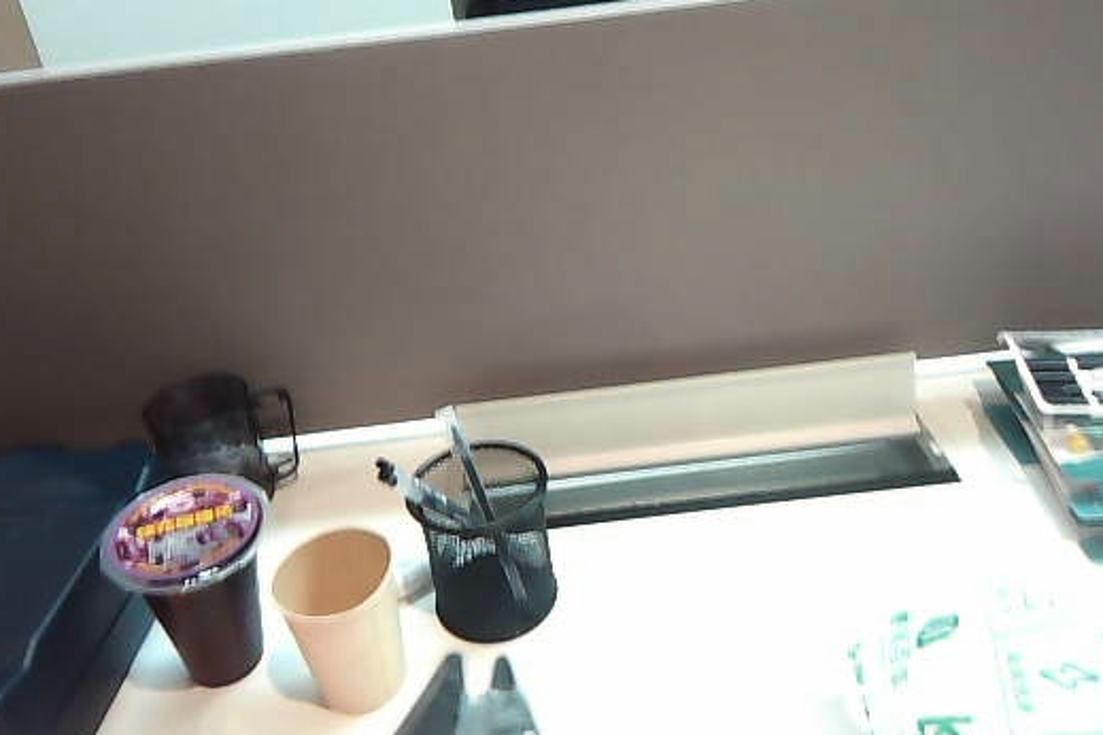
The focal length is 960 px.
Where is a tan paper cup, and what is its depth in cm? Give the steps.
Position in the image: (341, 619)
Endpoints: (313, 536), (390, 697)
Apparent span = √((390 - 313)² + (697 - 536)²) = 178 px
Real span ≈ 10.8 cm
Depth = focal length · real span / apparent span = 960 · 10.8 / 178 = 58.2 cm
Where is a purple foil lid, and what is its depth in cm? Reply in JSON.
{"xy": [194, 576], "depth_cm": 54.8}
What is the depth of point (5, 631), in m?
0.552
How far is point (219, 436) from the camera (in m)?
0.732
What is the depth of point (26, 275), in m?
0.722
